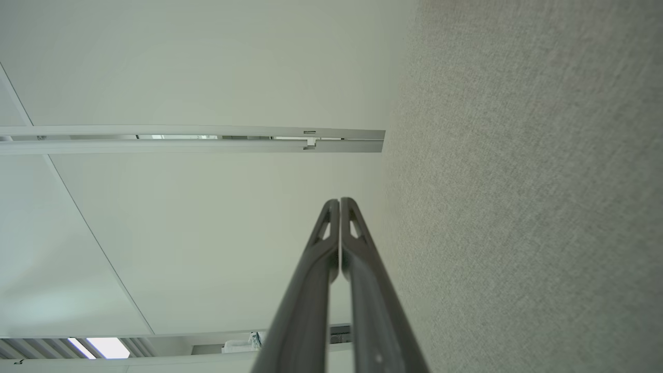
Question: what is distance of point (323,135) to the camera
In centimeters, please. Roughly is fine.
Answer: 77 cm

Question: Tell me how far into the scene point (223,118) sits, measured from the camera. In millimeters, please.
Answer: 718 mm

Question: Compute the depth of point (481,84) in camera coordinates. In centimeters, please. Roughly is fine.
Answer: 18 cm

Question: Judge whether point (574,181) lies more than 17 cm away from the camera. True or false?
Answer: false

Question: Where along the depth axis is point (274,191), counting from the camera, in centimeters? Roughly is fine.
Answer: 86 cm

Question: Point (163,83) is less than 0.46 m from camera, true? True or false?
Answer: false

